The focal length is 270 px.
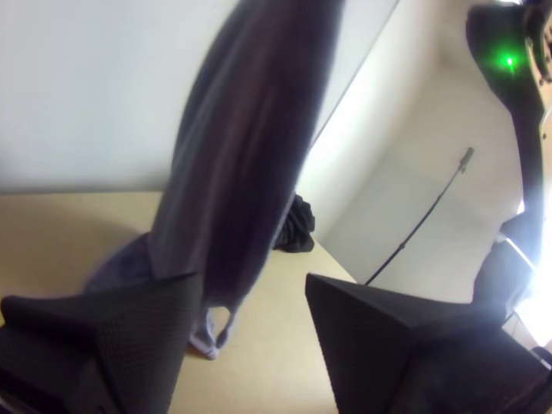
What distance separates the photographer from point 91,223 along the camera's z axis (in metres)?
0.39

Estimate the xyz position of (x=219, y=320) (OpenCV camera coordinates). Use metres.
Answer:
(-0.088, 0.183, 0.390)

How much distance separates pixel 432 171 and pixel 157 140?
168.1cm

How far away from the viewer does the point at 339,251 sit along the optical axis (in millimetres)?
1983

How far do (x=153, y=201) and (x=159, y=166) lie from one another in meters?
0.17

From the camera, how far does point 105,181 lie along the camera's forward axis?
0.57 m

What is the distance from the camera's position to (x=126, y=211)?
1.528ft

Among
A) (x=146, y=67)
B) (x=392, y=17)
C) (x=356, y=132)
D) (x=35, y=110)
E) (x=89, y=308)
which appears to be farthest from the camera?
(x=356, y=132)

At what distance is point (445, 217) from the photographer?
1536mm

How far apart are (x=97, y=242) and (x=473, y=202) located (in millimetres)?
1937

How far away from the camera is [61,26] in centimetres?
27.2

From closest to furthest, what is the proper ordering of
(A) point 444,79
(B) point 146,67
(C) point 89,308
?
(C) point 89,308
(B) point 146,67
(A) point 444,79

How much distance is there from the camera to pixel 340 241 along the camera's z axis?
1985 millimetres

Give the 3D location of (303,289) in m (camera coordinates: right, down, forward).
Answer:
(0.063, 0.183, 0.570)

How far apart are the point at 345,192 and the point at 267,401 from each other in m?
1.58

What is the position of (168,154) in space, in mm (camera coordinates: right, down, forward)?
(-292, -145, 670)

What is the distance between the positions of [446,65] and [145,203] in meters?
2.08

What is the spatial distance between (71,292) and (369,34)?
3.999 feet

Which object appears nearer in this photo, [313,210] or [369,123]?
[369,123]

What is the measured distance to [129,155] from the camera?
581mm

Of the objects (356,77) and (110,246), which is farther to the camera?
(356,77)

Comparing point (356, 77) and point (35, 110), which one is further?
point (356, 77)

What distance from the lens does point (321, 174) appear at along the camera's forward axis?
136.9 cm
